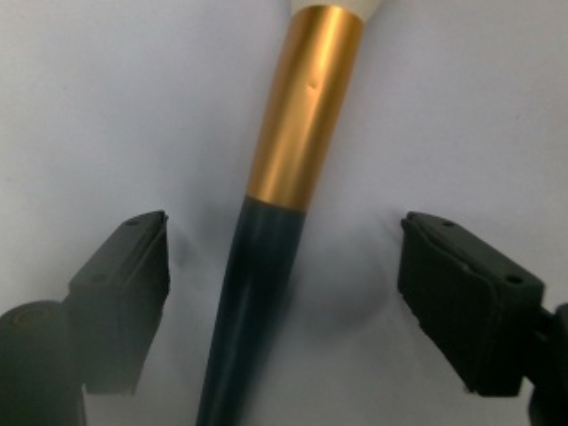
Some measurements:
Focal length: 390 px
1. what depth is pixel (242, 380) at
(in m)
Around 0.102 m.
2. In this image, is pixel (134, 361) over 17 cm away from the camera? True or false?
False.
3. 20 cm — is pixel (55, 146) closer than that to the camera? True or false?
True.
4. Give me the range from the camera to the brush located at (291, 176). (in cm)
Its depth is about 9.5 cm.
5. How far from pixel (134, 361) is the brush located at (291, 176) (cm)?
Close to 5.4 cm.
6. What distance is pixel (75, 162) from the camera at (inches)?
About 4.4 in.
